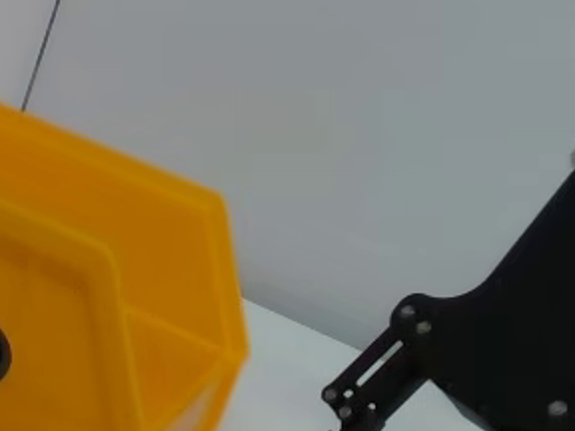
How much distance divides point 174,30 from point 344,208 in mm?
167

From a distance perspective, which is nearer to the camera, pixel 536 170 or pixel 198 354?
pixel 198 354

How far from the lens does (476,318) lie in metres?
0.435

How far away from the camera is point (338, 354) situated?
0.771 metres

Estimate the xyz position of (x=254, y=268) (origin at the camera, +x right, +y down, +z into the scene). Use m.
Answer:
(-0.022, 0.036, 0.834)

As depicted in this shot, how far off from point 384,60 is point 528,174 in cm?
11.6

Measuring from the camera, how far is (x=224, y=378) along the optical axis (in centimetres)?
50.3

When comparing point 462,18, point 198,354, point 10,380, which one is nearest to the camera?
point 10,380

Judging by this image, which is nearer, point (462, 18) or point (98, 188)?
point (98, 188)

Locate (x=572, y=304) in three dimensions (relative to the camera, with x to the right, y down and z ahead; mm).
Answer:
(94, 29, 417)

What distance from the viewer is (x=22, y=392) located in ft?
1.317

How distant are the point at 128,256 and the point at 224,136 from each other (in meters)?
0.314

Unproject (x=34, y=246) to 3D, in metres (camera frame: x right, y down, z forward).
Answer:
(-0.082, 0.010, 0.388)

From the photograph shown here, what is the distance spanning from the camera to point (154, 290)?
0.520 meters

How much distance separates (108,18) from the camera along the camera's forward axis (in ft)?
2.723

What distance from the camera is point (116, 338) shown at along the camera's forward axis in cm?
38.6

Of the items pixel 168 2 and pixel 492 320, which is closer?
pixel 492 320

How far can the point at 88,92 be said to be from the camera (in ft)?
2.760

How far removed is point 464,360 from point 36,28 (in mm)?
493

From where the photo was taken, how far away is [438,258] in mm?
807

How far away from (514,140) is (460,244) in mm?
75

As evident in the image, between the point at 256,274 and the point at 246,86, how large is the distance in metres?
0.129

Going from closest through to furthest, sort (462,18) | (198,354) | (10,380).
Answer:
(10,380), (198,354), (462,18)
